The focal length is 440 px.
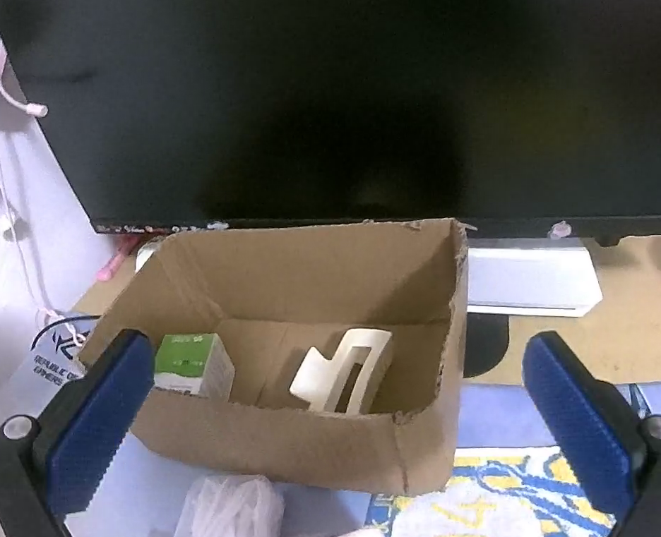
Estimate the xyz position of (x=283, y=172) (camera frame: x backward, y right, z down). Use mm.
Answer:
(-300, -33, -67)

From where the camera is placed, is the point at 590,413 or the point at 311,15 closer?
the point at 590,413

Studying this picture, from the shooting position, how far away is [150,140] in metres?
0.312

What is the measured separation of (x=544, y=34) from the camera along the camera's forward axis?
0.604 feet

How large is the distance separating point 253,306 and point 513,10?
30.8cm

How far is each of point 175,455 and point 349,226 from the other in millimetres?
210

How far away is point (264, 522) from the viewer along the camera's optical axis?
8.67 inches

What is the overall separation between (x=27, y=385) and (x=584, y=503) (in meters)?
0.507

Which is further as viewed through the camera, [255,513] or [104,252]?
[104,252]

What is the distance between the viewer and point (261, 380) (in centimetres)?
34.1

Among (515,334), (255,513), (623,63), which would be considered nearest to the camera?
(623,63)

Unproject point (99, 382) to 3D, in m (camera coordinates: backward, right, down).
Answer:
(-0.082, -0.049, 0.026)

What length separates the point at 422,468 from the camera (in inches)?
8.15

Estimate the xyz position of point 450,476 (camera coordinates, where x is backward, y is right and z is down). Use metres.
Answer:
(-0.235, 0.070, 0.127)

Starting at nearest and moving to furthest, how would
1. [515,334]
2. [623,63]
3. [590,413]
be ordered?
1. [590,413]
2. [623,63]
3. [515,334]

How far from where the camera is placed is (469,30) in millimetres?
195

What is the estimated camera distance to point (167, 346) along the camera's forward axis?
31.7cm

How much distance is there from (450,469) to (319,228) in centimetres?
18.4

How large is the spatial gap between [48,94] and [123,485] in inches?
13.03

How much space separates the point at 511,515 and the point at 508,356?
132 mm

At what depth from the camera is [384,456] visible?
0.647 feet

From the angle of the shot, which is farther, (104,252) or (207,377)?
(104,252)

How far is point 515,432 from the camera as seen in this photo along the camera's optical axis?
262 mm
